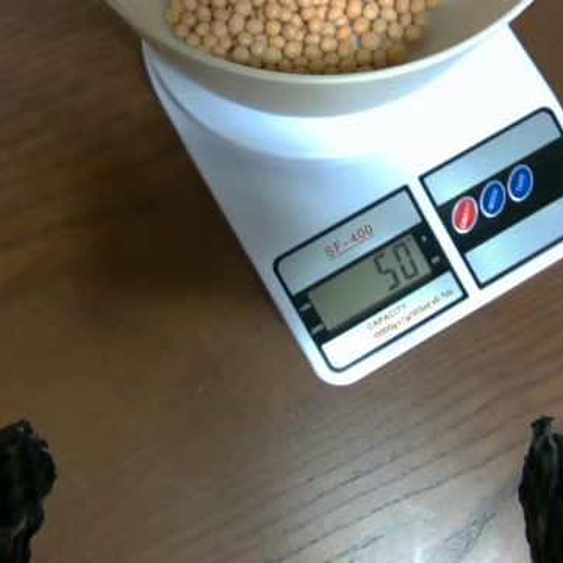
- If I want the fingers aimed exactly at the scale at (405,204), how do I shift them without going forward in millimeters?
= 49 right, 7 up
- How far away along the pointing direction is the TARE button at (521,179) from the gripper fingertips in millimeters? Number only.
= 146
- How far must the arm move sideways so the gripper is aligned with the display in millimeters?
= 43 right
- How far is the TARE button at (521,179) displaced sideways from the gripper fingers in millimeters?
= 100 right
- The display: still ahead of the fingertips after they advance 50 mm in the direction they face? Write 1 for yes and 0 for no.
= 1
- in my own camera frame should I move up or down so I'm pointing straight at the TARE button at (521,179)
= up
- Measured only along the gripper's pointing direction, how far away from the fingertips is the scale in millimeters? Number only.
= 137
